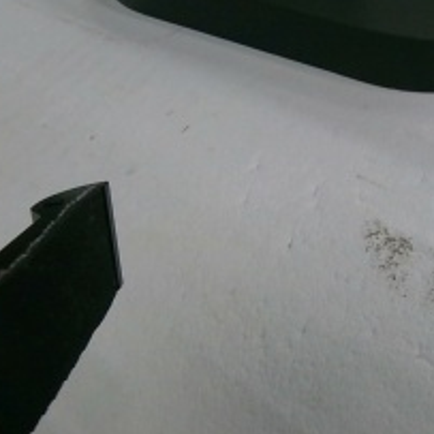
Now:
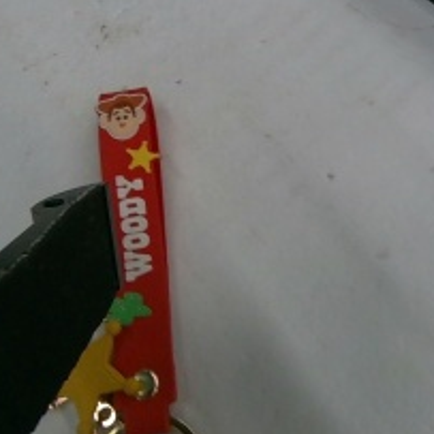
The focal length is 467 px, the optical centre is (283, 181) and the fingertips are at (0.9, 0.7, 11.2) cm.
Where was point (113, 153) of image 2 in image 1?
out of view
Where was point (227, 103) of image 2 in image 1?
[14, 115]
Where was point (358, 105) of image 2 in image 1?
[112, 92]
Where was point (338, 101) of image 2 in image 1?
[98, 93]
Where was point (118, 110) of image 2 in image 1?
out of view
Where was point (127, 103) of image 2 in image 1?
out of view
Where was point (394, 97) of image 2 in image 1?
[139, 80]
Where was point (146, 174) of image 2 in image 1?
out of view
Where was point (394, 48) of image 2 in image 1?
[140, 53]
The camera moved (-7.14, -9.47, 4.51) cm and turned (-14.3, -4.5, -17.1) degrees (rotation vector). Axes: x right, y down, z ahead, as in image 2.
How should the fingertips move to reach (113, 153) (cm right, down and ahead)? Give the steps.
Match in image 1: out of view, so can't triangulate
Depth by eye ≈ 14.7 cm
Right of the camera = (x − centre x) × depth ÷ focal length = (113 − 283) × 14.7 ÷ 467 = -5.4 cm
Down from the camera = (y − centre y) × depth ÷ focal length = (153 − 181) × 14.7 ÷ 467 = -0.9 cm
Offset = (right, down, depth) − fingertips = (-5.4, -0.9, 14.7) − (0.9, 0.7, 11.2) = (-6.3, -1.6, 3.5) cm
If I closed now, would that point be between the fingertips? no
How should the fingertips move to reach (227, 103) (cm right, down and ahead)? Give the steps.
Match in image 1: (14, 115)
Lens distortion: small
With the camera's turn undone = (14, 115) rotated by (14.3, 4.5, 17.1) degrees = (89, -81)
Shift in y = -81 − 103 = -184 px
Pixels from centre = -81 − 181 = -262 px
Depth = (focal length × move down − pixels from centre × move ahead) ÷ shift = (467 × (-9.47) − (-262) × 4.51) ÷ (-184) = (-4422.49 − (-1181.62)) ÷ (-184) = -3240.87 ÷ (-184) = 17.6 cm
Right of the camera = (x − centre x) × depth ÷ focal length = (227 − 283) × 17.6 ÷ 467 = -2.1 cm
Down from the camera = (y − centre y) × depth ÷ focal length = (103 − 181) × 17.6 ÷ 467 = -2.9 cm
Offset = (right, down, depth) − fingertips = (-2.1, -2.9, 17.6) − (0.9, 0.7, 11.2) = (-3.0, -3.6, 6.4) cm
If I closed now, would that point be between the fingertips? no
